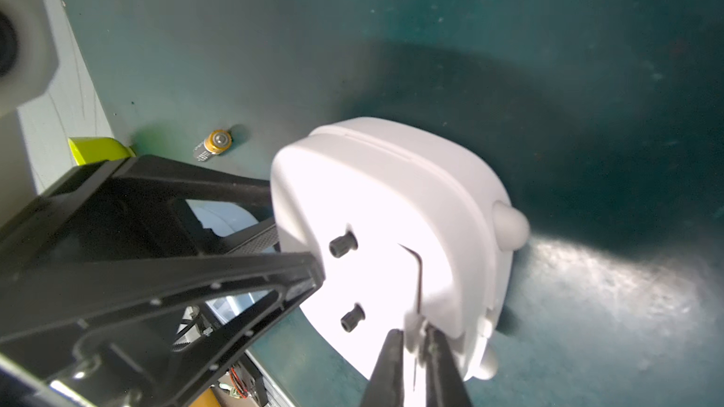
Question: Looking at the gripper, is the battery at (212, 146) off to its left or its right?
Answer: left

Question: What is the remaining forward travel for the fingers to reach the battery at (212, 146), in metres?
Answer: about 0.151 m

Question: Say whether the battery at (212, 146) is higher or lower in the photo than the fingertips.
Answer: higher

